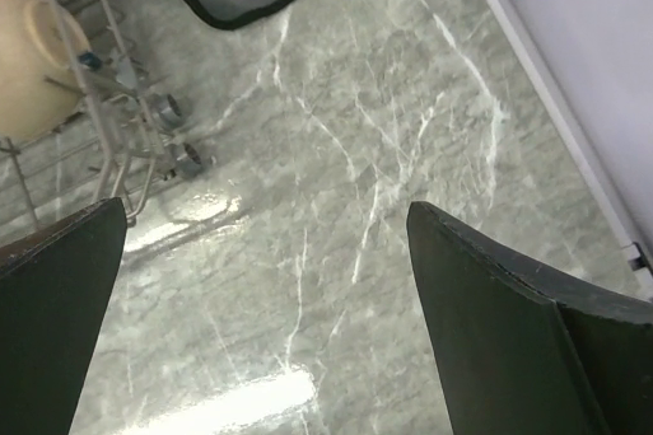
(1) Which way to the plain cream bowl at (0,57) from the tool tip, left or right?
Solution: Looks like left.
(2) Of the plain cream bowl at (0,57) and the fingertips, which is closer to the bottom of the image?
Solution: The fingertips are nearer the bottom of the image than the plain cream bowl at (0,57).
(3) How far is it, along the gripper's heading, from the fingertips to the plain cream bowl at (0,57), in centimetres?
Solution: I'd say 18.0 cm.
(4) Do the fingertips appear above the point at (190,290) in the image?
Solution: Yes.
